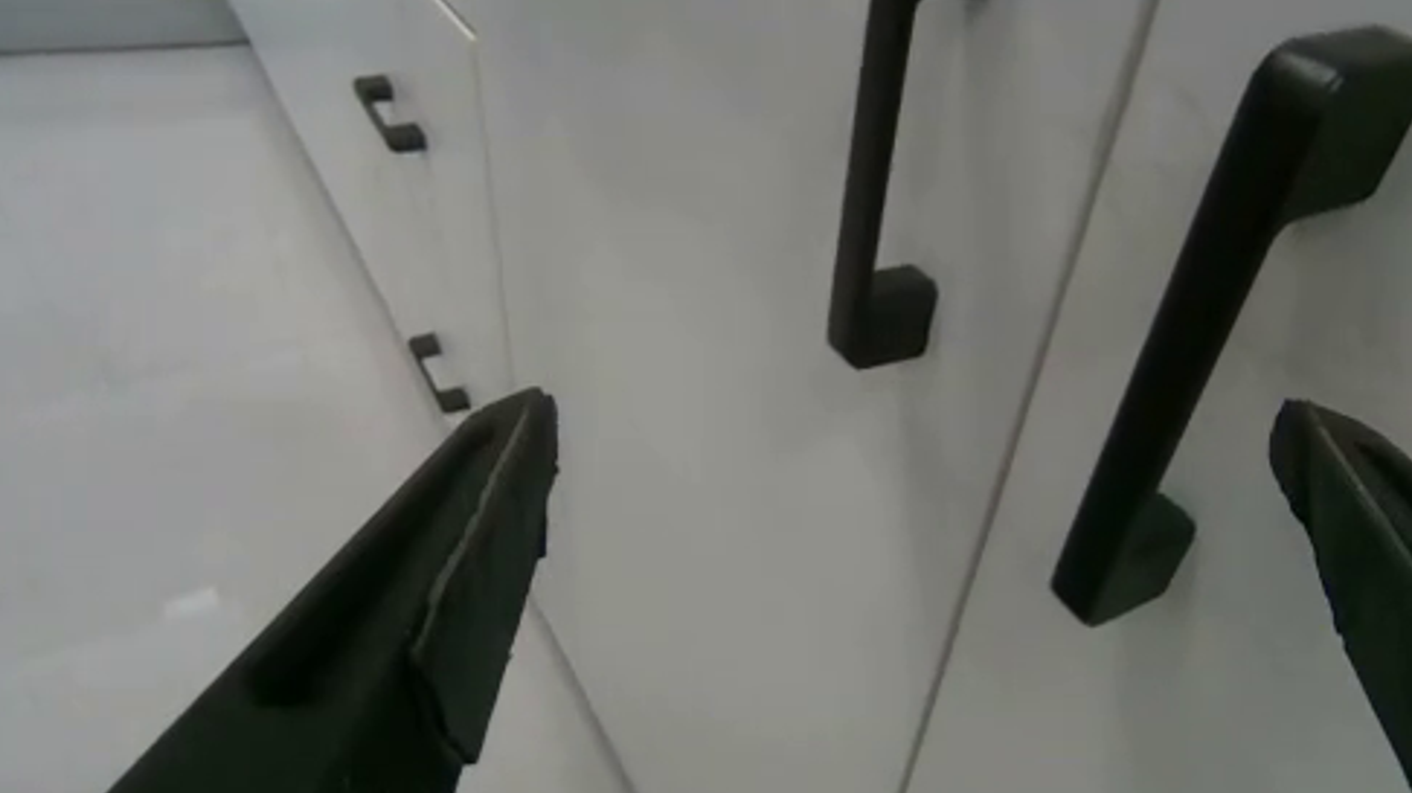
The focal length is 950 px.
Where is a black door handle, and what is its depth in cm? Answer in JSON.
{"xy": [1335, 91], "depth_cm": 11.0}
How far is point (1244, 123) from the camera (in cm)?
11.8
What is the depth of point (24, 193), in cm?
128.0
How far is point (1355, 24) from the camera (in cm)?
12.2
